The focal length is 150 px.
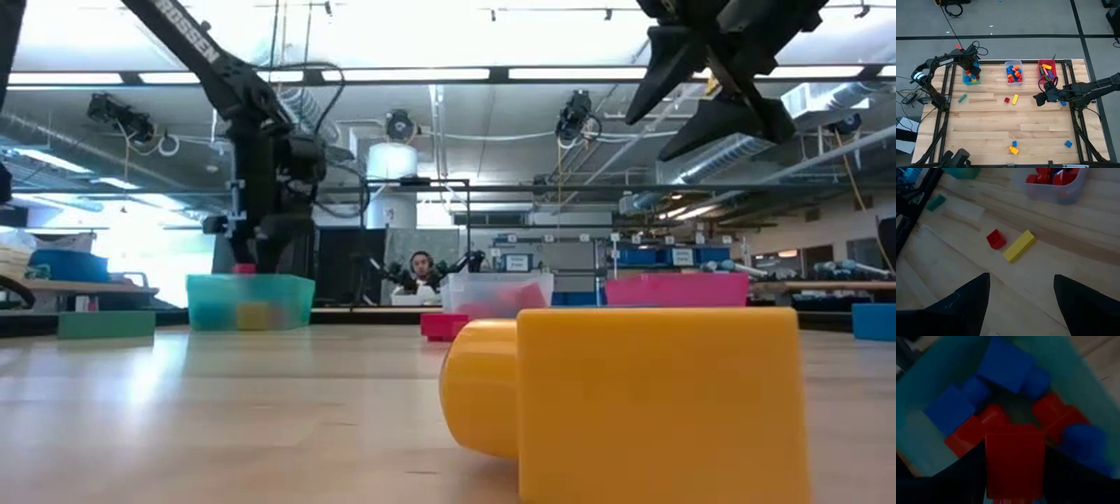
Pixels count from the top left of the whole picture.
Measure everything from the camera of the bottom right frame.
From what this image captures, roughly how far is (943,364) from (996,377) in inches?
1.60

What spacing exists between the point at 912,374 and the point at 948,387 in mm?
31

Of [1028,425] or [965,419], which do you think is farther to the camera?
[965,419]

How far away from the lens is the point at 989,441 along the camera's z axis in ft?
0.247

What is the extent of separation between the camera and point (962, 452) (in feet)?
0.430

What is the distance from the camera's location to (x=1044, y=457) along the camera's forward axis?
8.4 centimetres

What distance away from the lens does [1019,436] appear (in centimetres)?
7.6

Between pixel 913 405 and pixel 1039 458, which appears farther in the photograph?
pixel 913 405

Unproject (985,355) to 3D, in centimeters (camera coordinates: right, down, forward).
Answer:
(-1.8, -5.0, 11.8)

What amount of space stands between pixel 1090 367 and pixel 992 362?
0.094 m

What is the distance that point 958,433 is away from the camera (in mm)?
129

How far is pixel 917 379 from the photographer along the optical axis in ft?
0.337

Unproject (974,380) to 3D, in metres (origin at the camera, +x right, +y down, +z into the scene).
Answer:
(-0.029, -0.033, 0.127)

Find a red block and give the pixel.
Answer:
(1015, 458)

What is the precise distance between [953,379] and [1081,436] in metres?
0.109

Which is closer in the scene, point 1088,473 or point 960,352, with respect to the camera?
point 1088,473

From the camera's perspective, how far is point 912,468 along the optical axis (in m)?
0.180

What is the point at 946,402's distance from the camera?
0.413 feet
